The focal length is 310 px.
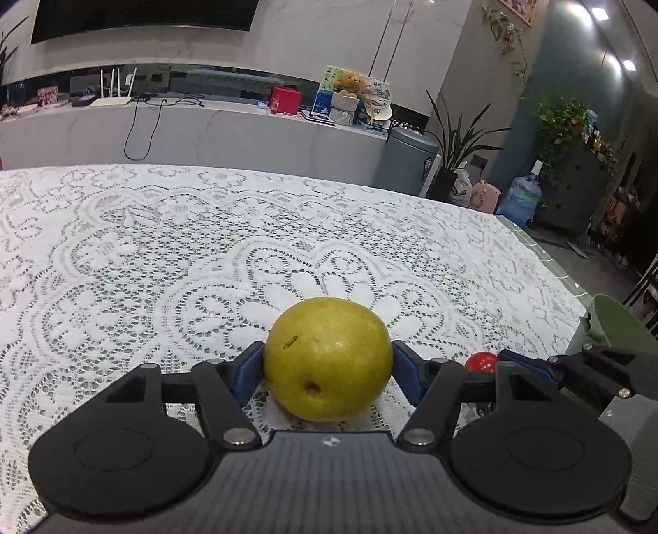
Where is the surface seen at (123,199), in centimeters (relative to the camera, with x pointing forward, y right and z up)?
(25.3, -21.1, 7.6)

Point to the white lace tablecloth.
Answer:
(172, 246)

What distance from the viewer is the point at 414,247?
335mm

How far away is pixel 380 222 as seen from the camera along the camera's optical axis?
1.187 ft

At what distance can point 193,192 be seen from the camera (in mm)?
297

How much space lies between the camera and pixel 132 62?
986 millimetres

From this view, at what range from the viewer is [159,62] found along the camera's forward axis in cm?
104.8

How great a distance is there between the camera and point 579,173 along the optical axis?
2017 millimetres

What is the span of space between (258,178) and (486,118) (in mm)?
2094

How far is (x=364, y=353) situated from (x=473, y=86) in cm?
216.2

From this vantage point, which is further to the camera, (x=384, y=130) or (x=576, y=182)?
(x=576, y=182)

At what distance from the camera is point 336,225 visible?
32.3 cm

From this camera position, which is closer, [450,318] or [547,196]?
[450,318]

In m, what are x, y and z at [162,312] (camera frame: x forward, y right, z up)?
(0.172, -0.106, -0.024)

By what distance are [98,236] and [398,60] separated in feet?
5.841

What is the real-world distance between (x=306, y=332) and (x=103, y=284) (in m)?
0.157

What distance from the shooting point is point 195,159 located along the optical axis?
122.3 cm

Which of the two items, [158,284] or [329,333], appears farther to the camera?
[158,284]
